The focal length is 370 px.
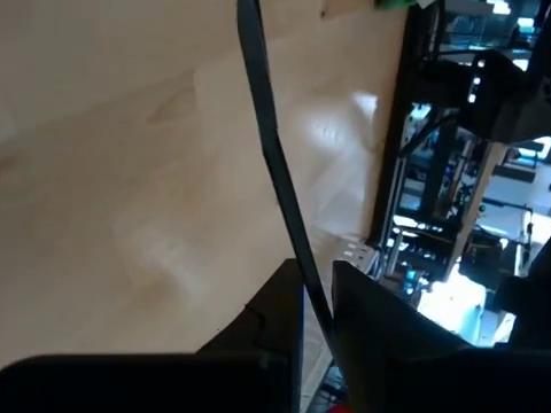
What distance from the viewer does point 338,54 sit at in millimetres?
300

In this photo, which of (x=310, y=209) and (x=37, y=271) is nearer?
(x=37, y=271)

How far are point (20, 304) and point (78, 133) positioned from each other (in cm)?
6.1

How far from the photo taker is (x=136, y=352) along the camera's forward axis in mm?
194

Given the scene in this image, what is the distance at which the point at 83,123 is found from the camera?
0.411 feet

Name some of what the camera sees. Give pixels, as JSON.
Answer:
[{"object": "thin black plastic zip tie", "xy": [272, 150]}]

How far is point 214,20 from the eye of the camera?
0.544 ft

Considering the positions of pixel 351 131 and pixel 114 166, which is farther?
pixel 351 131

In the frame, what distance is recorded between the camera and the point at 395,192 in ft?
1.885

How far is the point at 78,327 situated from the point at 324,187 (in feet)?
0.854

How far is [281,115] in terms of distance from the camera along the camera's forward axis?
0.248m

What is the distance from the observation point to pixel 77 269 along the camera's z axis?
0.141 m

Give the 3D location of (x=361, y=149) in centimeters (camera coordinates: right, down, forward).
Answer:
(9.9, -6.6, 43.5)

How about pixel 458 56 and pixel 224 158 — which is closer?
pixel 224 158

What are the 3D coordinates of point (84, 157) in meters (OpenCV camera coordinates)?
(-0.066, -0.017, 0.130)

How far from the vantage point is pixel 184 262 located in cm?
20.1

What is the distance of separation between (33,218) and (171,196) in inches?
2.51

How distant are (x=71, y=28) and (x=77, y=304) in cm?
10.0
